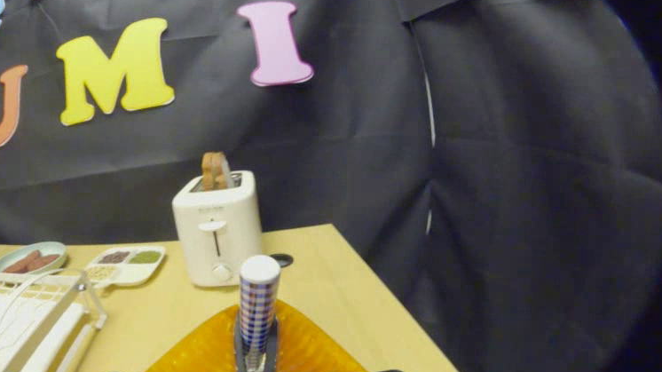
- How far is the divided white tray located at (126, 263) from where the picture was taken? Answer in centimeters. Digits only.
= 44
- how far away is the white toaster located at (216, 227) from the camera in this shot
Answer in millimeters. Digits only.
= 367
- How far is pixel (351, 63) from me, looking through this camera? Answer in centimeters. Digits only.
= 76
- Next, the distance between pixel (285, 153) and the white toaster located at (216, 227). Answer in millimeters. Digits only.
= 419
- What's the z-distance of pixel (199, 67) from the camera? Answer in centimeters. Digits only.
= 63
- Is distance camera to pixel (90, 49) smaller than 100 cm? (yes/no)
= Yes.
